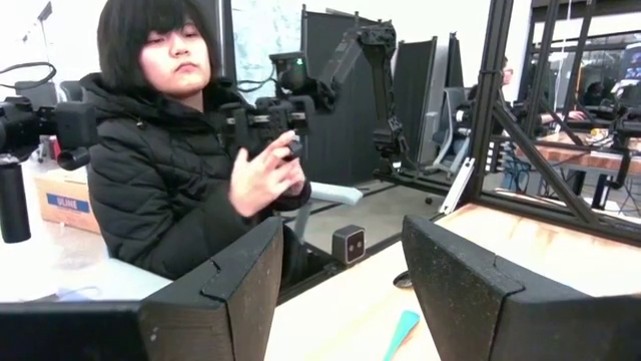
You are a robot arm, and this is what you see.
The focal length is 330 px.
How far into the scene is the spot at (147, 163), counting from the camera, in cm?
52.9 centimeters

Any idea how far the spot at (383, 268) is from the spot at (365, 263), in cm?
3.0 centimeters

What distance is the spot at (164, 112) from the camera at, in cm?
54.5 centimeters

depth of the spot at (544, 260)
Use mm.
535 millimeters

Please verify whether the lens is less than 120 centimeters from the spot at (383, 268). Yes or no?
yes

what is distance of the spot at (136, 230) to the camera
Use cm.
51.8 centimeters

